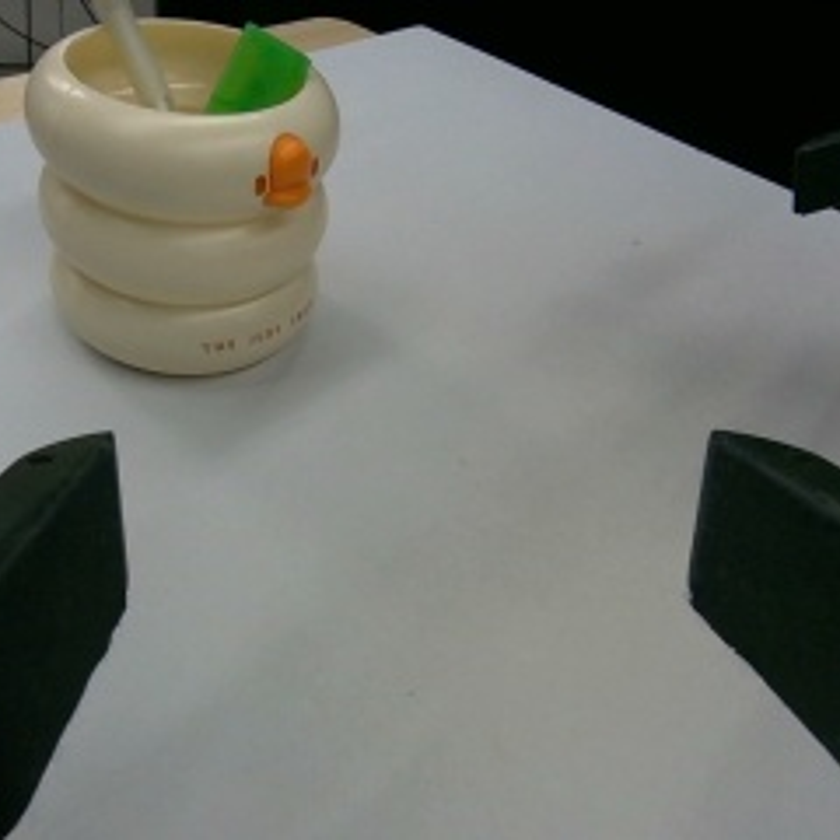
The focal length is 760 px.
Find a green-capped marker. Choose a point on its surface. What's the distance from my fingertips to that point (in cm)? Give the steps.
Where the fingertips would meet: at (414, 471), depth ≈ 11.4 cm
Green-capped marker: at (264, 75), depth ≈ 25.0 cm
Forward = object depth − fingertip depth = 25.0 − 11.4 = 13.6 cm
Right of the fingertips ≈ -3.8 cm
Down from the fingertips ≈ -12.2 cm
Distance = √(forward² + right² + down²) = √(13.6² + (-3.8)² + (-12.2)²) = 18.7 cm
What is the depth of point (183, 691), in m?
0.202
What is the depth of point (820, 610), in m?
0.077
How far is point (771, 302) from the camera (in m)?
0.389
